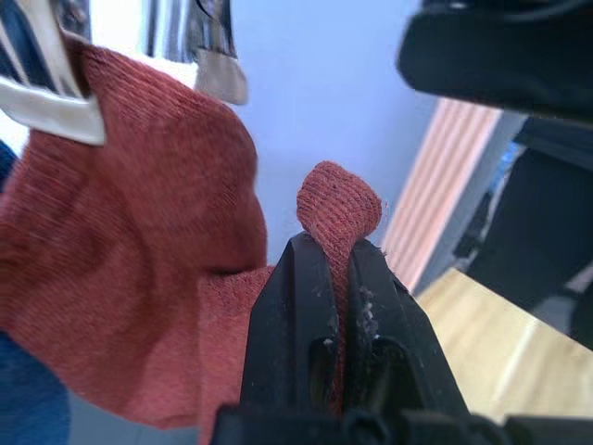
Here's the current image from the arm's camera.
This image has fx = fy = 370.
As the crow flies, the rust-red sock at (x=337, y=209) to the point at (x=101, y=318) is 2.9in.
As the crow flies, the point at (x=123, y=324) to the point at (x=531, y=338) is 14.1in.
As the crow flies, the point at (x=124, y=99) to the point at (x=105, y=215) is 1.4in.
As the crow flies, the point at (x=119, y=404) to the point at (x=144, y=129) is 3.5in.
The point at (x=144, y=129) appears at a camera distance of 2.9in.
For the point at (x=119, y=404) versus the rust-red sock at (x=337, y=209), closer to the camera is the rust-red sock at (x=337, y=209).
